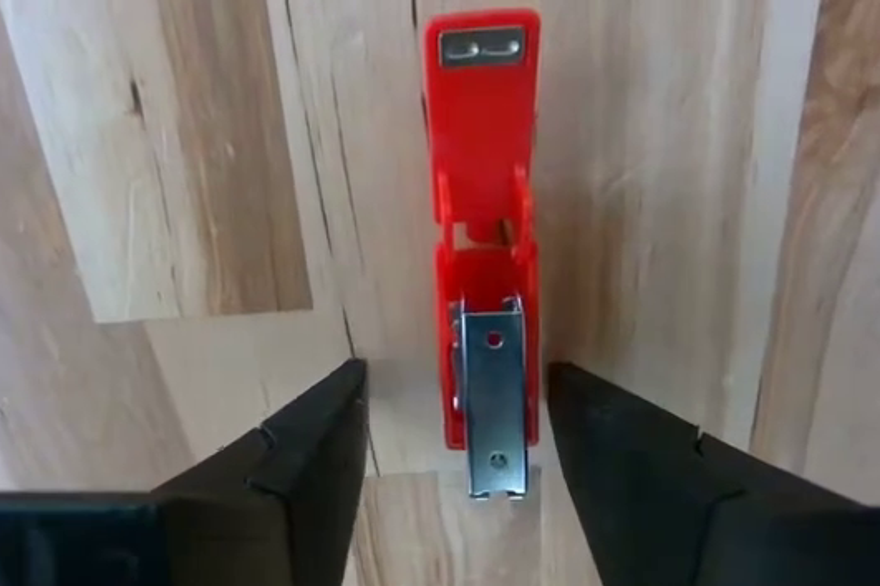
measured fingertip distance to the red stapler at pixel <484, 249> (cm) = 3.4
